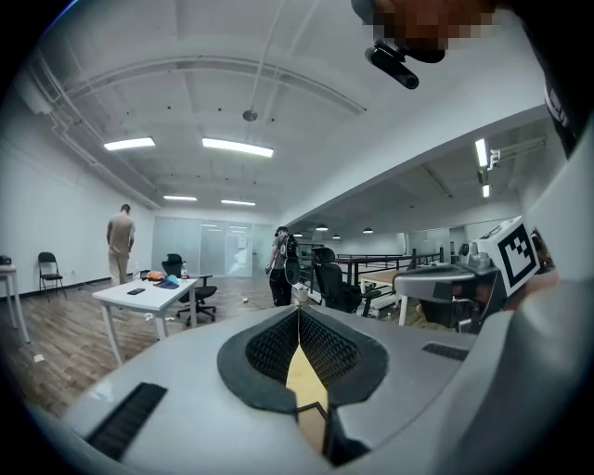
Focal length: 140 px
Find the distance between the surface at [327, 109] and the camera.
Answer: Estimated at 202.9cm.
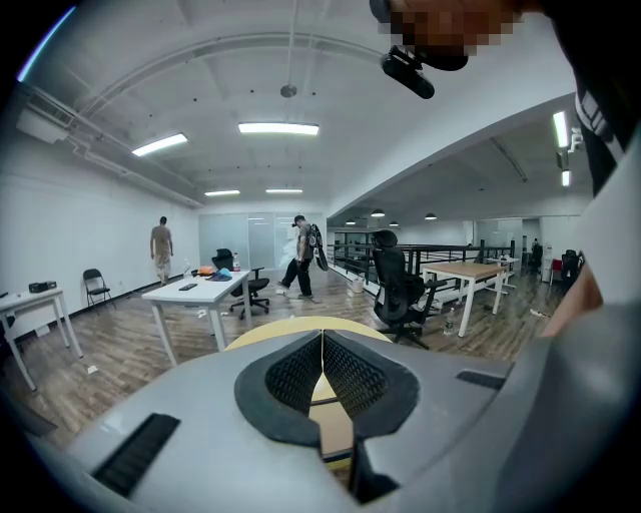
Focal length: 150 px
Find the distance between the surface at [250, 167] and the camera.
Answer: Estimated at 450.1cm.
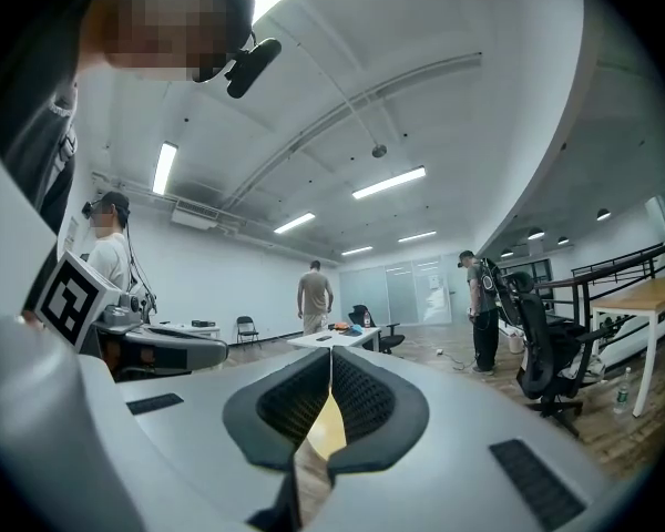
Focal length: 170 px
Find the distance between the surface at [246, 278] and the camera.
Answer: Estimated at 441.2cm.
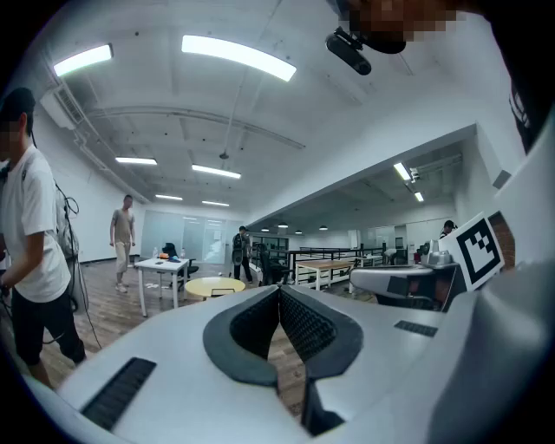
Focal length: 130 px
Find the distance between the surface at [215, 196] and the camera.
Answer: Estimated at 629.7cm.
